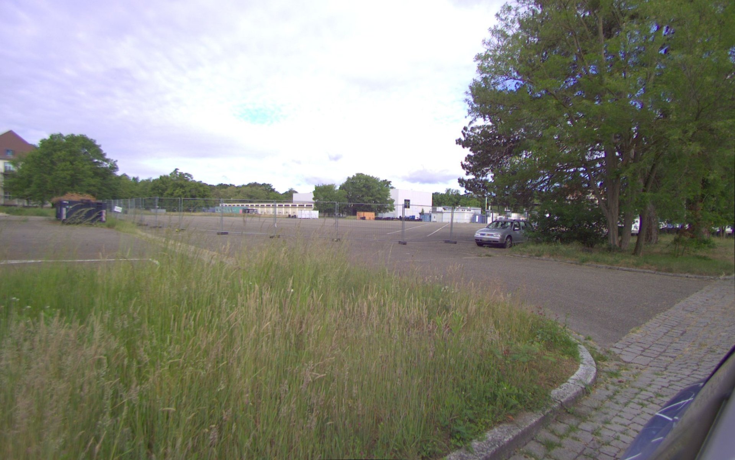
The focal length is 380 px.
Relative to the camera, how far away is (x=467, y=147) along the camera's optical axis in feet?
79.8

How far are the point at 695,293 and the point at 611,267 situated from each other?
4514mm

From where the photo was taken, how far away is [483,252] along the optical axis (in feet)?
54.0

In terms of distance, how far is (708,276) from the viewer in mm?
11465

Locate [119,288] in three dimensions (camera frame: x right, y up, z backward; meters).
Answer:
(-2.46, -0.61, -3.84)

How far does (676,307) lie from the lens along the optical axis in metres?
7.12

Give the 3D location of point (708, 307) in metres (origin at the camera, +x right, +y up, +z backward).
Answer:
(6.57, -1.50, -7.22)

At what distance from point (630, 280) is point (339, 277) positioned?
8.37 metres

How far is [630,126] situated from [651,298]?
32.2 feet

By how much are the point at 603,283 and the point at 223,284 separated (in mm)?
8568

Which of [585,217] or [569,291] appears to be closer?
[569,291]

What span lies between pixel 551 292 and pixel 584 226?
386 inches

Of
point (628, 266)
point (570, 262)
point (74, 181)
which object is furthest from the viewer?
point (74, 181)

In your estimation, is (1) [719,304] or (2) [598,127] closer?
(1) [719,304]

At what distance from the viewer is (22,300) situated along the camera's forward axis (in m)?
3.62

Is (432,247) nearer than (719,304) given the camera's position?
No

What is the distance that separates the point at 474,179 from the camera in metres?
23.5

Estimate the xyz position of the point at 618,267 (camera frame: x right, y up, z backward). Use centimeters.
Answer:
(859, -135, -1274)

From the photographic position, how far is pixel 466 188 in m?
25.3

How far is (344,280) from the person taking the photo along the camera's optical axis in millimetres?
6030

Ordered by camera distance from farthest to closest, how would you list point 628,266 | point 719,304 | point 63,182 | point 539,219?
point 63,182
point 539,219
point 628,266
point 719,304

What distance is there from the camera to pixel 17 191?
69.9m

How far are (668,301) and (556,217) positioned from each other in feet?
34.0
